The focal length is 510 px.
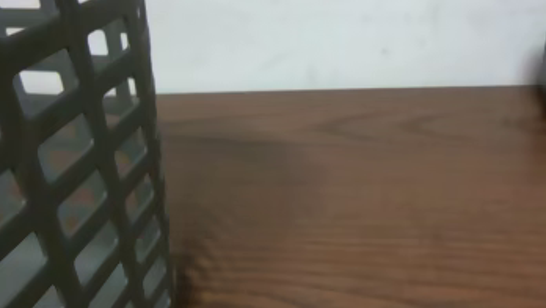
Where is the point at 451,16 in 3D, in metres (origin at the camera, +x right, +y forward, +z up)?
(0.196, 0.541, 0.151)

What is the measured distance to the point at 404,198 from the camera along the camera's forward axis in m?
0.40

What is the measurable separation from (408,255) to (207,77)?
35.9 centimetres

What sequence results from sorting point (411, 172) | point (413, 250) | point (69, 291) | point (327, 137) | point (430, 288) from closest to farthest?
point (69, 291), point (430, 288), point (413, 250), point (411, 172), point (327, 137)

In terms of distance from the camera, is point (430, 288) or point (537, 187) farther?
point (537, 187)

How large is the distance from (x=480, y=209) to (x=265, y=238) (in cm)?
16.7

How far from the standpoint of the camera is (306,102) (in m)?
0.58

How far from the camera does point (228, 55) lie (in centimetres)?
60.1

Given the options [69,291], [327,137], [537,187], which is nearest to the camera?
[69,291]

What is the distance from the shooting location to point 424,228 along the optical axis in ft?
1.21

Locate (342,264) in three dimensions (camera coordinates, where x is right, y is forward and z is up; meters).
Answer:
(0.048, 0.345, -0.076)

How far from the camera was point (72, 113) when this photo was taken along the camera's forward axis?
185 millimetres

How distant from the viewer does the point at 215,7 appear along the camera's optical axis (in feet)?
1.89

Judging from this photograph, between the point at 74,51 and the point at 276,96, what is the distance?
428 mm

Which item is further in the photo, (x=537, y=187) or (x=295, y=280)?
(x=537, y=187)

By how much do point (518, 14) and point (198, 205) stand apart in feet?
1.29

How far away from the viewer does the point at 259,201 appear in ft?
1.38

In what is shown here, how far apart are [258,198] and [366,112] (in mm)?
182

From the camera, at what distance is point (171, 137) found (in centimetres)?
53.8

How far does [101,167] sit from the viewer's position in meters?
0.20

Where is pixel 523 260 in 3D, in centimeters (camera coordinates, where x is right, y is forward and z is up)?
(17.1, 32.5, -7.2)

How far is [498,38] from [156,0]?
14.95 inches

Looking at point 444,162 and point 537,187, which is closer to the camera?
point 537,187
